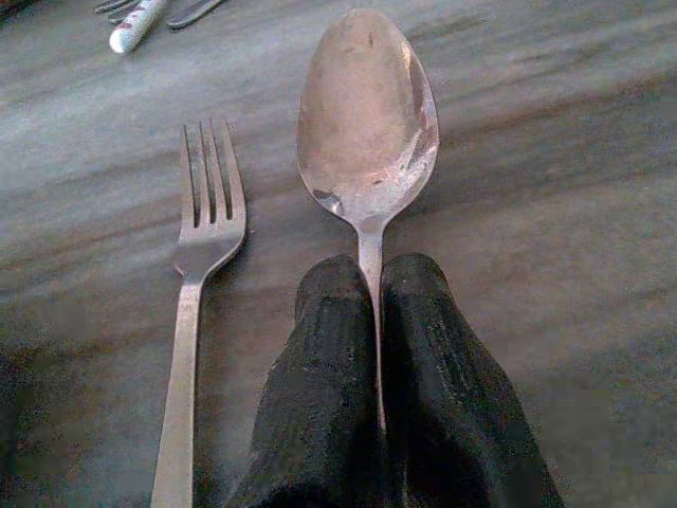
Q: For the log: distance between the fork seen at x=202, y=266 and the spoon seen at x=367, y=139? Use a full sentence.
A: The Euclidean distance from the fork seen at x=202, y=266 to the spoon seen at x=367, y=139 measures 6.0 cm.
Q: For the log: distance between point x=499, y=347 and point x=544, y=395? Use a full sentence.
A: The Euclidean distance from point x=499, y=347 to point x=544, y=395 measures 1.2 cm.
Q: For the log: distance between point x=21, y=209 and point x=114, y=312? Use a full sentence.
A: The Euclidean distance from point x=21, y=209 to point x=114, y=312 measures 7.7 cm.
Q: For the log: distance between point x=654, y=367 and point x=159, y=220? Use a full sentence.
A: The Euclidean distance from point x=654, y=367 to point x=159, y=220 measures 13.5 cm.
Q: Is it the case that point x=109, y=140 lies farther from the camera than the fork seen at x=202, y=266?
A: yep
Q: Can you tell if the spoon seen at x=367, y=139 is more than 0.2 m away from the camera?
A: nope
